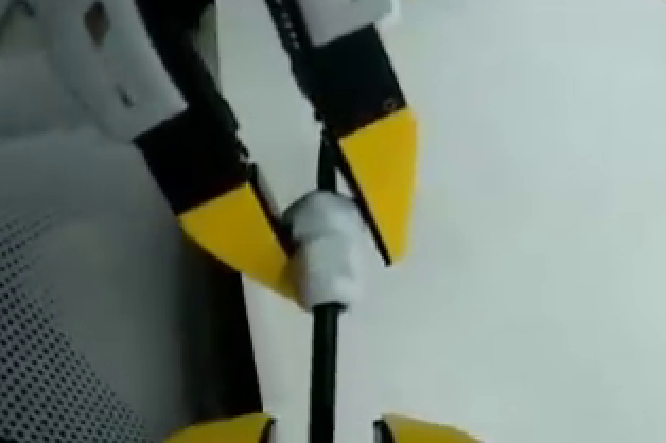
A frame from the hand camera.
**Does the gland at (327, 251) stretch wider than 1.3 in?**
no

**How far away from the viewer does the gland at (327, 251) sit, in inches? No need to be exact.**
5

